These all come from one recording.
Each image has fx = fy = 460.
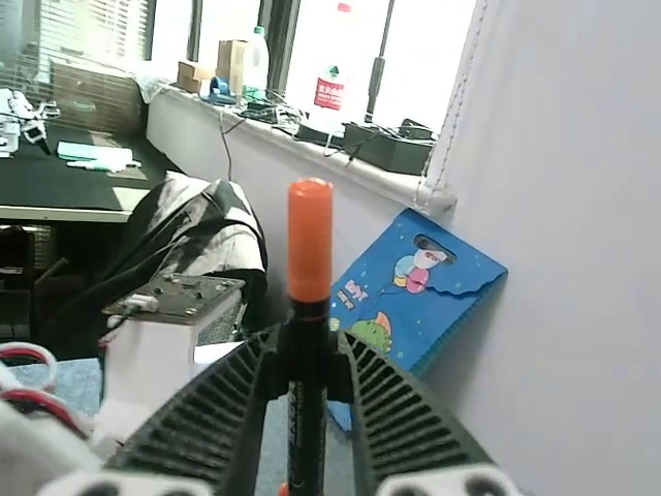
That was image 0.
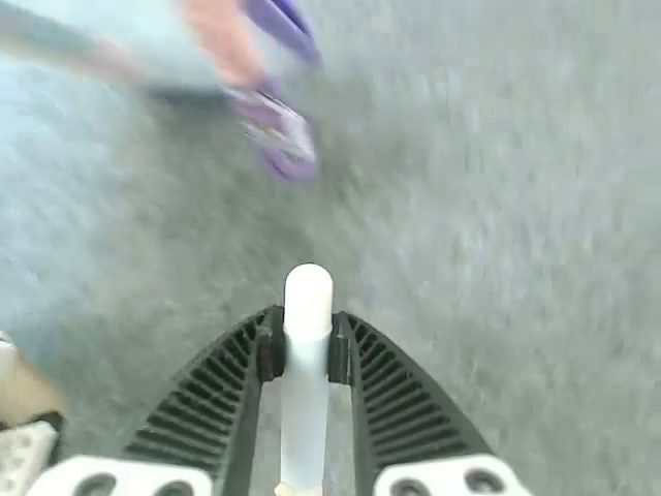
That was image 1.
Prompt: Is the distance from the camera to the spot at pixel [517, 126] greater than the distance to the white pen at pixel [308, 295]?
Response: yes

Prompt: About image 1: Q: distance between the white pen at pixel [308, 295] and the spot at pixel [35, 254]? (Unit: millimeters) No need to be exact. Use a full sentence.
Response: A string stretched from the white pen at pixel [308, 295] to the spot at pixel [35, 254] would measure 226 mm.

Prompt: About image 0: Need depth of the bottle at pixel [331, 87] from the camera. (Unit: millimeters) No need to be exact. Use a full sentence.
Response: The estimated depth of the bottle at pixel [331, 87] from the camera is 848 mm.

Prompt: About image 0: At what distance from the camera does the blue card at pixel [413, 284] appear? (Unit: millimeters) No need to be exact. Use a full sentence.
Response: Measured from the camera, the blue card at pixel [413, 284] is 566 mm away.

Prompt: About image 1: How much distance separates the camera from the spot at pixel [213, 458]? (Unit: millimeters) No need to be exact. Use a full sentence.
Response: From where the picture was taken, the spot at pixel [213, 458] is about 80 mm away.

